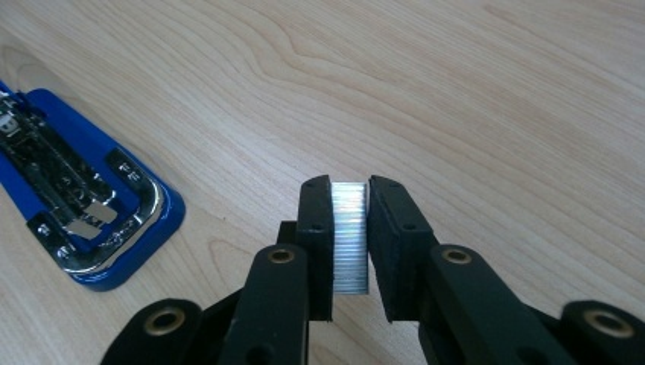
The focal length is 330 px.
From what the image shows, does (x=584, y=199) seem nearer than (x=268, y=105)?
Yes

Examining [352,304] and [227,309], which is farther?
[352,304]

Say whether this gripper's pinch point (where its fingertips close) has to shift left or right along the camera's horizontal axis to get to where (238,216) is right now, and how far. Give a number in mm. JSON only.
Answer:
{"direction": "left", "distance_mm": 50}

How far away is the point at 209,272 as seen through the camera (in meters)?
0.150

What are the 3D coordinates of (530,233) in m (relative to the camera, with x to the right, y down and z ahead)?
(0.093, 0.023, 0.146)

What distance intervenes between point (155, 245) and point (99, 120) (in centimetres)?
9.5

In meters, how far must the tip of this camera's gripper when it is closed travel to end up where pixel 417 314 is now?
0.045

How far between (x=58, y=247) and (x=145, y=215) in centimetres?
3.9

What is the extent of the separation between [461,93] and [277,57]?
112mm

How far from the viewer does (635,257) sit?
5.44 inches

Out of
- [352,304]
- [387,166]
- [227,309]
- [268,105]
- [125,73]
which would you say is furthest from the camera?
[125,73]

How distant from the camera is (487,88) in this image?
18.3 cm

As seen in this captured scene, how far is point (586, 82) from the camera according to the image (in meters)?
0.180

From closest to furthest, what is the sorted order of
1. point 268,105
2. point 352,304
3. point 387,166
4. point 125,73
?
1. point 352,304
2. point 387,166
3. point 268,105
4. point 125,73

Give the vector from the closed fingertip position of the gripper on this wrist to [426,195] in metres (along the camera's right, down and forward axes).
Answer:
(0.041, 0.000, 0.046)

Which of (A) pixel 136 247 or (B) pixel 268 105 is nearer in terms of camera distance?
(A) pixel 136 247

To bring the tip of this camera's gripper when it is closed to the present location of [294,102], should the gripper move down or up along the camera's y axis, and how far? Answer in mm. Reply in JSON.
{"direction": "up", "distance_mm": 52}

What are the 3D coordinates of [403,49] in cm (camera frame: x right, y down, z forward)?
(5.0, -8.1, 20.2)

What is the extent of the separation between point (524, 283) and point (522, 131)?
78 mm

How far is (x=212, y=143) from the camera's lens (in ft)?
0.598

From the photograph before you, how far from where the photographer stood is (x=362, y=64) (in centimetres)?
19.9

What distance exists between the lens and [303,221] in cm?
7.9

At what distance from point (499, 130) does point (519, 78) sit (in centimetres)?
3.9

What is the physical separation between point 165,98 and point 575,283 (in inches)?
9.06

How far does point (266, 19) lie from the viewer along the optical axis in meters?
0.225

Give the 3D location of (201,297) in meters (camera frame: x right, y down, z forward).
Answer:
(-0.053, 0.051, 0.145)

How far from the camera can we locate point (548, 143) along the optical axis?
0.542ft
